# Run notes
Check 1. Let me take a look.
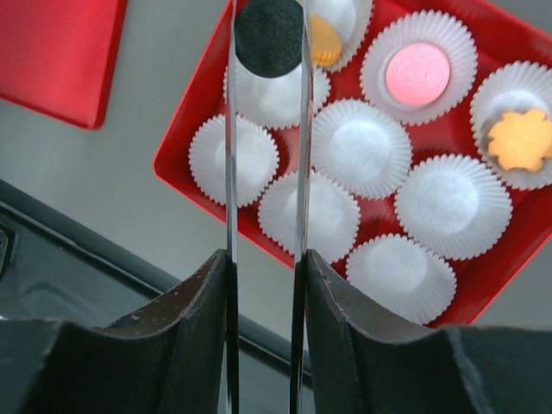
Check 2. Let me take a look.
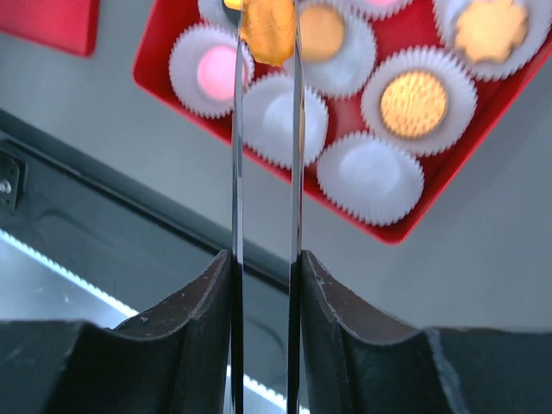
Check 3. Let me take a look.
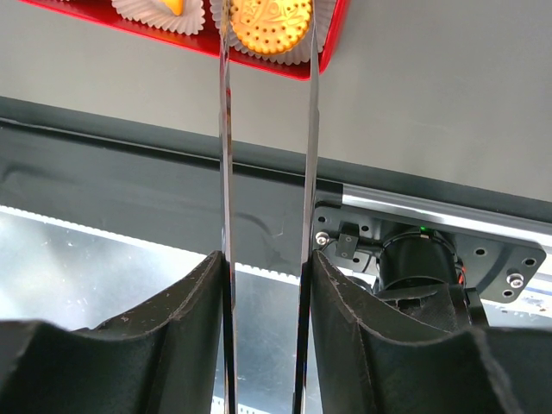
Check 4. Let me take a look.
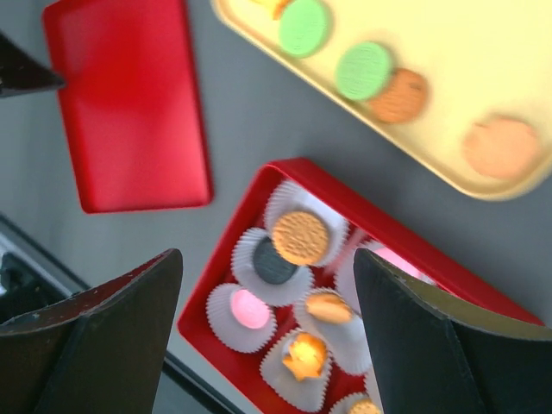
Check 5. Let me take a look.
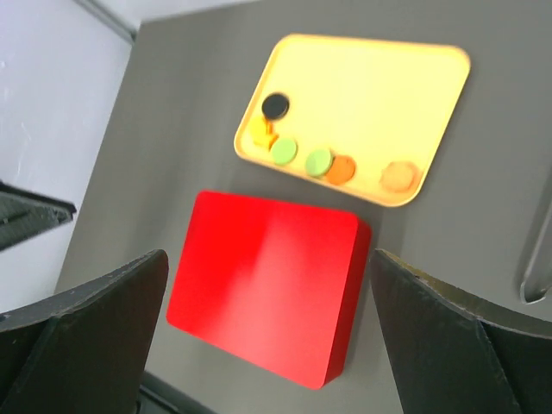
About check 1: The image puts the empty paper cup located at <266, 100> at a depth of 10.6 inches.
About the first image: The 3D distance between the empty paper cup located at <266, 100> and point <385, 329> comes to 9.1 inches.
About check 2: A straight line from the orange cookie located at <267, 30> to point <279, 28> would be 0.2 inches long.
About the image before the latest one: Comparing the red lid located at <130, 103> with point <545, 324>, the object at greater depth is the red lid located at <130, 103>.
